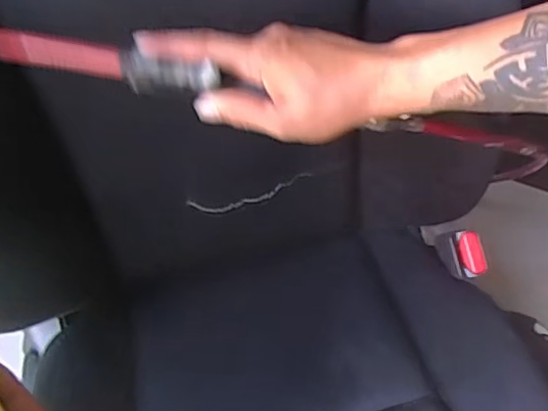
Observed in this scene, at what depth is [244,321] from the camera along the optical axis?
0.632 metres

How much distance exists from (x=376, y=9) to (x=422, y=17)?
0.132ft

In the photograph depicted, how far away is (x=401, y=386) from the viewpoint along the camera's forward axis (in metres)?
0.586

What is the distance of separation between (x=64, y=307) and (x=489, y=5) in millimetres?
489

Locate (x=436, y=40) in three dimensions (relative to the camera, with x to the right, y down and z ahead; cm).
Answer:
(10.9, -11.1, 38.4)

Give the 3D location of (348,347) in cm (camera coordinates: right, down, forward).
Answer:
(7.9, 15.1, 61.7)

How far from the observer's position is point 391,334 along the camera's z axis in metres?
0.622

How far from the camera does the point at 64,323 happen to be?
0.635 meters

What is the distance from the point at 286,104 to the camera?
0.400 meters

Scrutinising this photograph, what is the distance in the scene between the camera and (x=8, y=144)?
0.500 meters

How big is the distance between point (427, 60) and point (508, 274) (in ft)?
1.817

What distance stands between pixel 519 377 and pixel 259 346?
0.262 meters

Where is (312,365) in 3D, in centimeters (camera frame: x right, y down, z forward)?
(4.0, 16.8, 60.8)

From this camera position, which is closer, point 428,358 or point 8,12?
point 8,12

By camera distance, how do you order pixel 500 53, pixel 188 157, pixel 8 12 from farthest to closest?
pixel 188 157, pixel 8 12, pixel 500 53

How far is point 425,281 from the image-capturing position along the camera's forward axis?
0.620 metres

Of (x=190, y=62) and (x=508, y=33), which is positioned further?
(x=190, y=62)

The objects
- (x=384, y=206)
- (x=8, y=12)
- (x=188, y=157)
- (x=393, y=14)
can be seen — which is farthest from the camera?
(x=384, y=206)

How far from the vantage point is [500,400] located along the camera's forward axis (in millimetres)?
529

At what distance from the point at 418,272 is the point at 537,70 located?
1.071 ft

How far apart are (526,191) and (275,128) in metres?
0.640

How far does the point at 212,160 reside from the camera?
557 mm

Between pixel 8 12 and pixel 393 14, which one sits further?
pixel 393 14
